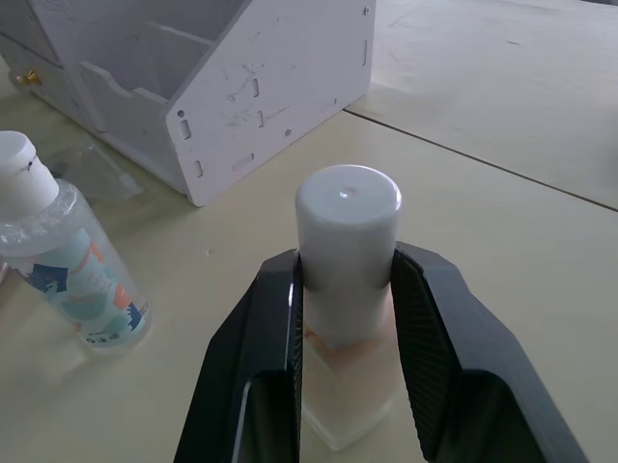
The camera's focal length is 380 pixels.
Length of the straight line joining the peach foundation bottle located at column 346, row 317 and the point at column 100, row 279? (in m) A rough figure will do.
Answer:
0.10 m.
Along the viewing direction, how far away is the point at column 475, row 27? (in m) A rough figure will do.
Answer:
0.43 m.
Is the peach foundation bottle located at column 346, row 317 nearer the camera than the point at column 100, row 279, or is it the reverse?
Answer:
The peach foundation bottle located at column 346, row 317.
